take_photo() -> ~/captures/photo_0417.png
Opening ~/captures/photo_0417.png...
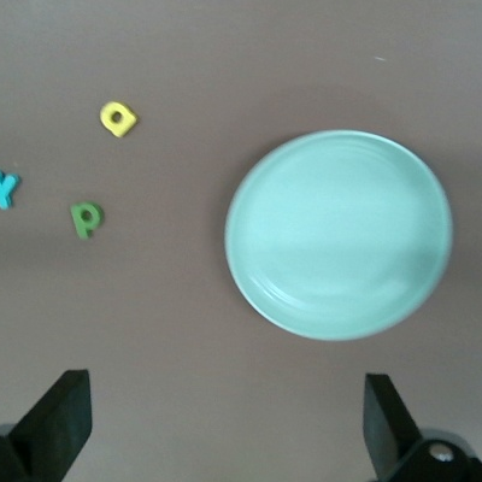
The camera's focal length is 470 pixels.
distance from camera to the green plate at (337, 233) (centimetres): 43
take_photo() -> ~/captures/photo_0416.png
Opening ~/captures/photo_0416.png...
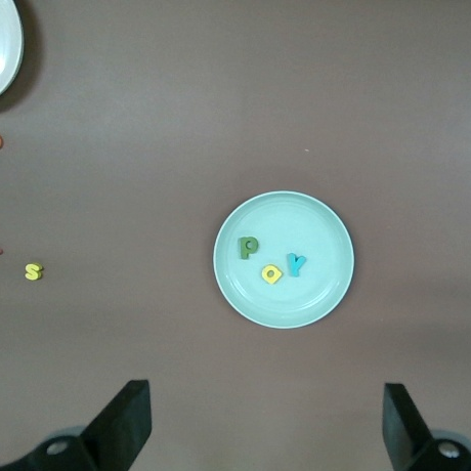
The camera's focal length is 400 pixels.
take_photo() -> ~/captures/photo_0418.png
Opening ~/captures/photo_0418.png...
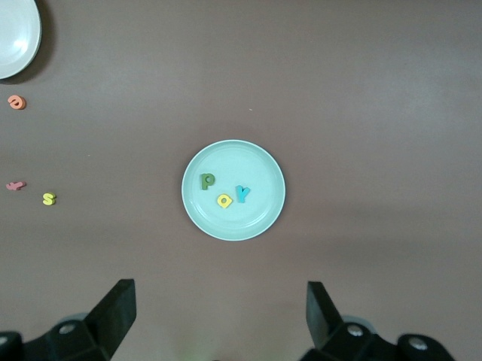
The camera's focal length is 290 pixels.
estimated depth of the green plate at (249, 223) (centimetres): 59
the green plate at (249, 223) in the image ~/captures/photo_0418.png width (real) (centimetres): 20
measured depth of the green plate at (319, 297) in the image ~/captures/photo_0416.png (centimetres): 59
